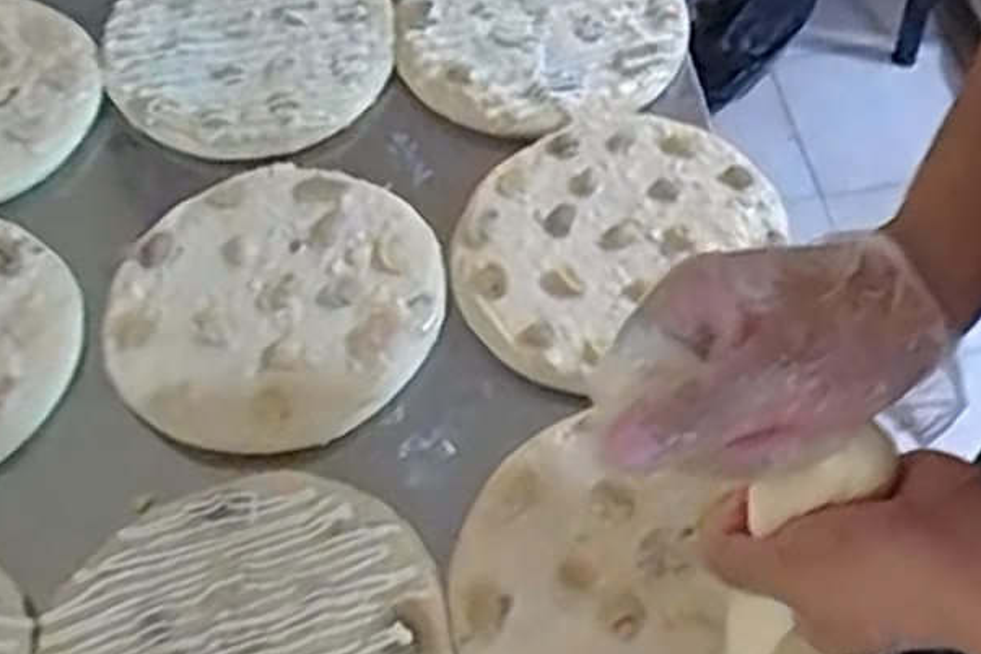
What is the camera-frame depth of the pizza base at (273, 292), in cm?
67.6
